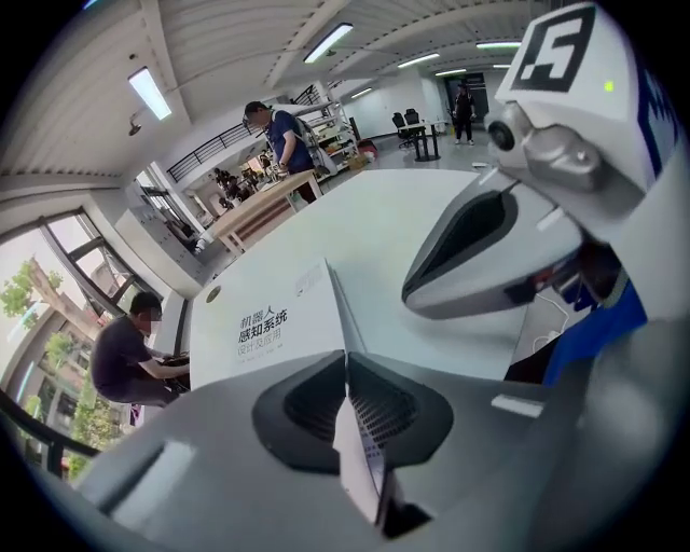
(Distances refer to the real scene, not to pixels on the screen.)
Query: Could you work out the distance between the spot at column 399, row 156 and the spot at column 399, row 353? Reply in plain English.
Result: About 190.9 inches, straight-line.
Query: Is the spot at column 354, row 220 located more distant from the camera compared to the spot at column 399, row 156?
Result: no
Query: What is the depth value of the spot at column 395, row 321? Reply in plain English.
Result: Close to 6.7 inches.
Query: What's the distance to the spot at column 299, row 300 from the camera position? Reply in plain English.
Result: 9.0 inches, roughly.
